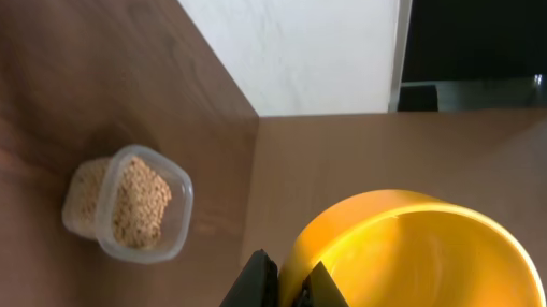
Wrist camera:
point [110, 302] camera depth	45 cm
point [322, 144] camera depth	89 cm
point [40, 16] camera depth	34 cm
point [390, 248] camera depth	13 cm
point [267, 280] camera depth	8 cm
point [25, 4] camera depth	33 cm
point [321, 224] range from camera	10 cm
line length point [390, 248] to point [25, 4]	38 cm
